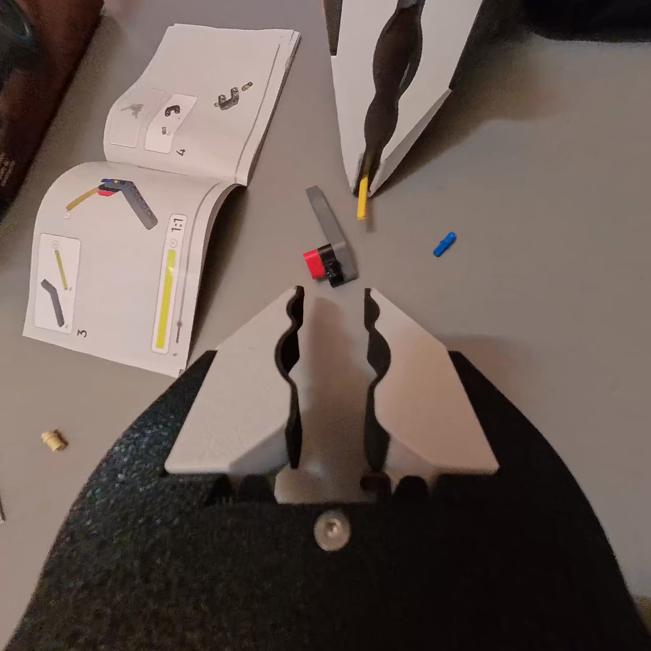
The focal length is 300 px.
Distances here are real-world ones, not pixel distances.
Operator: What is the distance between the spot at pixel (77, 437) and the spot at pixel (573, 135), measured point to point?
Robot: Close to 34.4 centimeters.
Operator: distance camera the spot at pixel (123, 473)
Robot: 6.3 centimeters.
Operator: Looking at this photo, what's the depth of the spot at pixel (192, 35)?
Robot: Its depth is about 23.8 centimeters.
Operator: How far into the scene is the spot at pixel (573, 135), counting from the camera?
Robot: Maybe 18.5 centimeters.
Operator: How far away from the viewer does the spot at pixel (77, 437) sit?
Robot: 16.9 centimeters, roughly.
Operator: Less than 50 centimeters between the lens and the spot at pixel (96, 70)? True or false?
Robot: True
